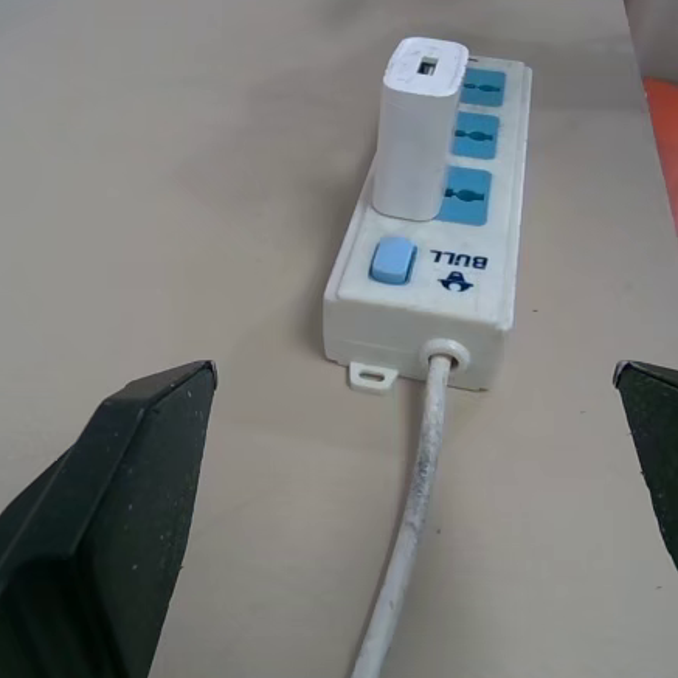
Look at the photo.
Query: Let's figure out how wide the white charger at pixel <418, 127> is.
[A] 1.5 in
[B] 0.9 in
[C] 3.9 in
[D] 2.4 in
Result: B
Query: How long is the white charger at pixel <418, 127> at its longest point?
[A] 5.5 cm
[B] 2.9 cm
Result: A
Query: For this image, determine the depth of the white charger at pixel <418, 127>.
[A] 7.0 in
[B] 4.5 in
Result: A
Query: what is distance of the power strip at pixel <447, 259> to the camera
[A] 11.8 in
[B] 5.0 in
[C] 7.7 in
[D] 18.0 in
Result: C
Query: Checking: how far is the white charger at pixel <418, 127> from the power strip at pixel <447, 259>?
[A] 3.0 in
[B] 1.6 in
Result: B
